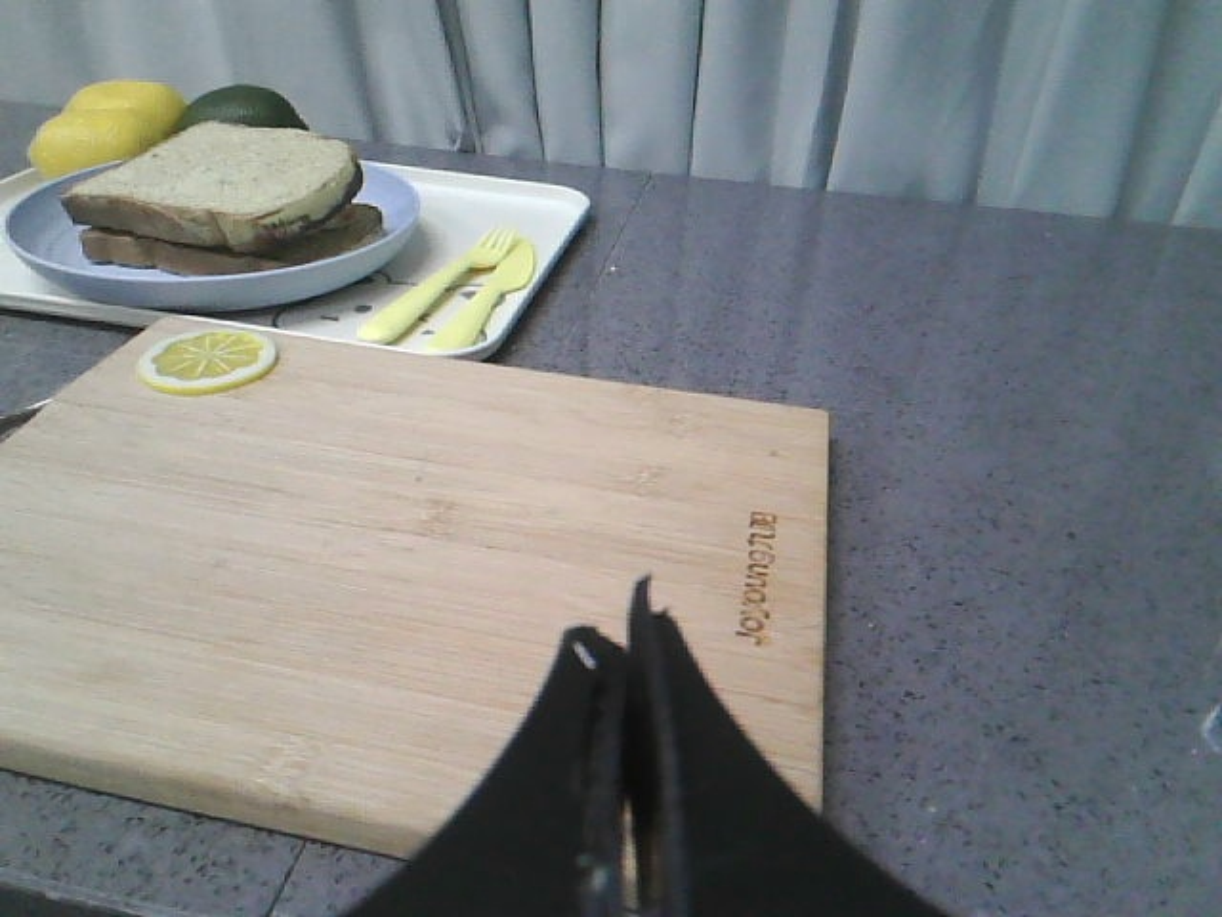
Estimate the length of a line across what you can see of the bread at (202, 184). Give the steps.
Physical size ≈ 14.8 cm
Endpoints: (92, 176), (353, 197)
Size in the image = sqrt((353 - 92)^2 + (197 - 176)^2) = 262 px
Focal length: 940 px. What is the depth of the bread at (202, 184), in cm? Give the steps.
Distance from the camera = focal length * physical size / size in the image = 940 * 14.8 / 262 = 53.1 cm
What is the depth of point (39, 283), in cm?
52.3
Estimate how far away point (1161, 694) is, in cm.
31.6
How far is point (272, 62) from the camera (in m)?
0.776
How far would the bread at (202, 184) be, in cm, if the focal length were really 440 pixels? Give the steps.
Distance from the camera = focal length * physical size / size in the image = 440 * 14.8 / 262 = 24.9 cm
